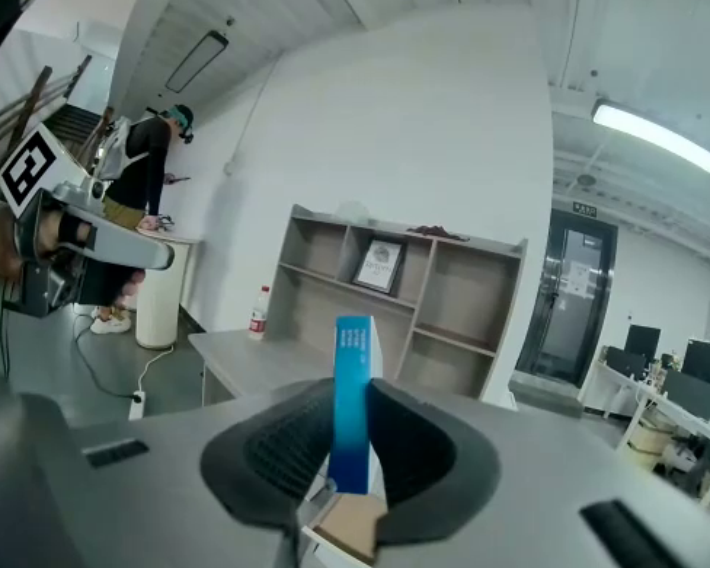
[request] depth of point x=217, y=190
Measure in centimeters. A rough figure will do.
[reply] 151 centimetres.
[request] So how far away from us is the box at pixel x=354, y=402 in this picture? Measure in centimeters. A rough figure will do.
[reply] 10 centimetres.
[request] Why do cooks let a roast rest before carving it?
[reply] Resting lets the juices settle back through the meat, so less runs out when it is cut.
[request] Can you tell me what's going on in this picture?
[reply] A gripper holds a blue box in front of a grey desk with shelves in an office-like room, while a person stands at the left near a white cylindrical stand.
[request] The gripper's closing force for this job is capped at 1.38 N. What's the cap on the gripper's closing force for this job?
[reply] The closing force is capped at 1.38 N.
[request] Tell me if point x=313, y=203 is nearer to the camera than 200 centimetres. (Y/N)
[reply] Y.
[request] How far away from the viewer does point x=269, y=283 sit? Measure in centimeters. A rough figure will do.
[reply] 112 centimetres.
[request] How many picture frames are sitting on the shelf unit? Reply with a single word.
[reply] One
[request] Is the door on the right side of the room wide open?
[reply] No, the door is closed.
